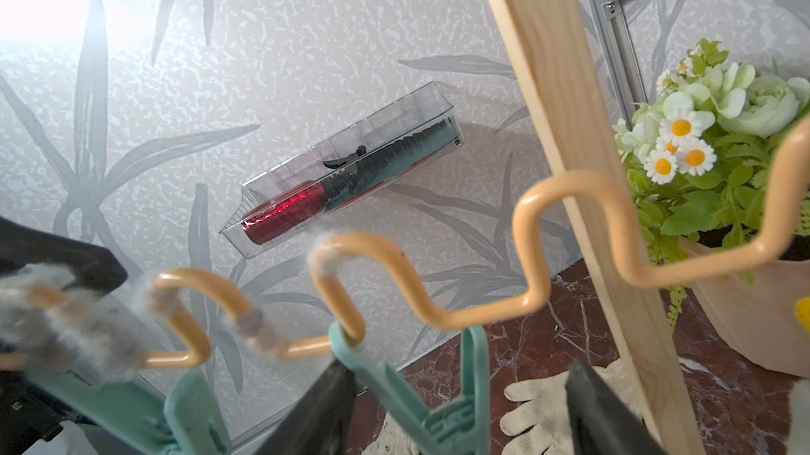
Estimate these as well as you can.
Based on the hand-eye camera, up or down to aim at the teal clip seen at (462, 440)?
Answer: Down.
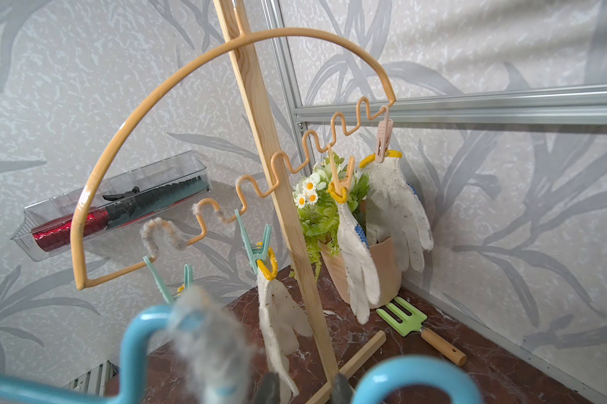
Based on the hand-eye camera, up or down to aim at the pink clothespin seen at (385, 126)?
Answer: Up.
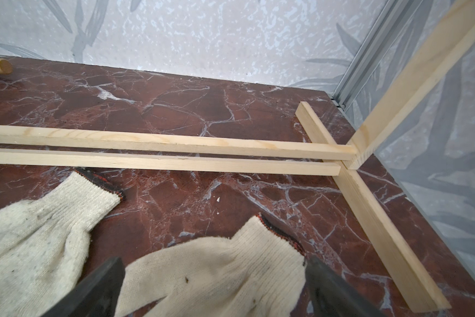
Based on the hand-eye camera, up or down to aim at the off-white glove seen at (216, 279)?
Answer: Down.
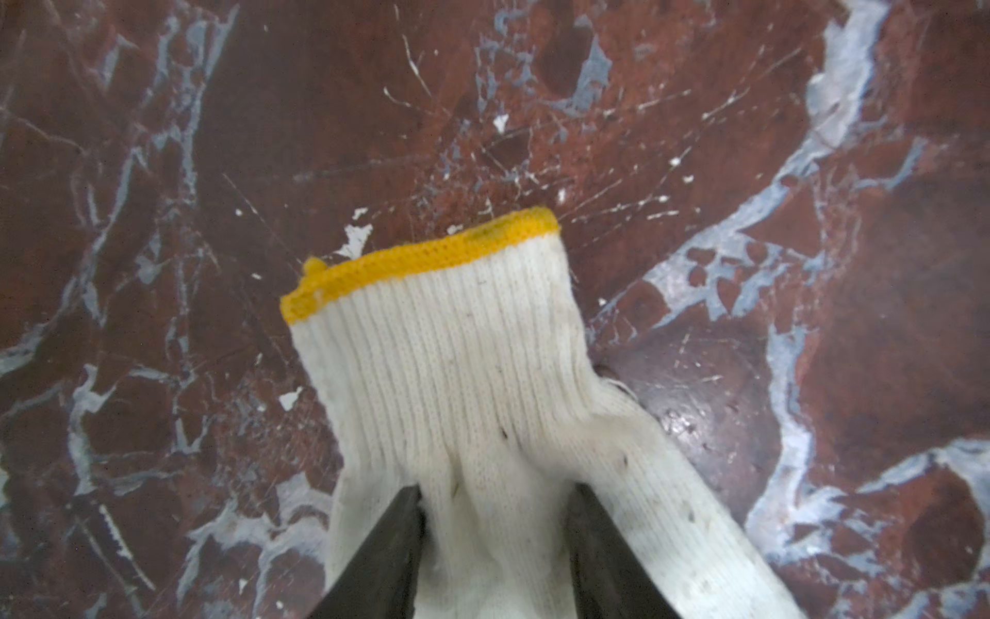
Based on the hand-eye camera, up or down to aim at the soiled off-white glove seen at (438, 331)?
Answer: Up.
